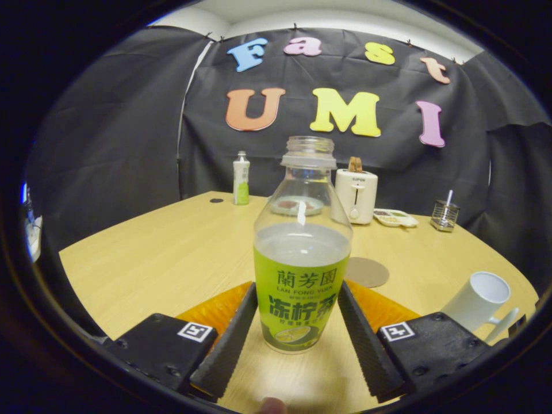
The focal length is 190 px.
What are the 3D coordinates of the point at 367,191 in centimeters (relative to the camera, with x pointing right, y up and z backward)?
(24.6, 4.9, -45.6)

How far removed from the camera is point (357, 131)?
70.0 centimetres

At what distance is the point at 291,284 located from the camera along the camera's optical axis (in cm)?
9.3

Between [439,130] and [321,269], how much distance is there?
1026 mm

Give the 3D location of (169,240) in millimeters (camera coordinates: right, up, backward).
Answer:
(-226, -78, -338)

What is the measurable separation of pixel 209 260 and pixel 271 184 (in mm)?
589

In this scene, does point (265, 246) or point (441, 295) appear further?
point (441, 295)

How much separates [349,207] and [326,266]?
426mm

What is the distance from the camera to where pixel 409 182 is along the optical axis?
677 mm

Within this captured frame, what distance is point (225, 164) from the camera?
2.759ft

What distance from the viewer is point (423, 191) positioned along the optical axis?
66.2cm

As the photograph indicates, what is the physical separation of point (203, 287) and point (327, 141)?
0.235 metres

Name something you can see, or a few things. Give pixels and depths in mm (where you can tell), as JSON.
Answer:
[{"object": "uncapped bottle", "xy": [302, 253], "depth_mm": 91}, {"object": "cup", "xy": [480, 300]}, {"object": "worktop", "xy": [168, 259], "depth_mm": 264}]

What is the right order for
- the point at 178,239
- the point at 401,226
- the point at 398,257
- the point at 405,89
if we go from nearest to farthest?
the point at 398,257
the point at 178,239
the point at 401,226
the point at 405,89

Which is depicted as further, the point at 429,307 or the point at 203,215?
the point at 203,215

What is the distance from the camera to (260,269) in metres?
0.104

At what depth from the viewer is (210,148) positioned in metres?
0.831

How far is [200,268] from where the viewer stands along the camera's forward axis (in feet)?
0.826
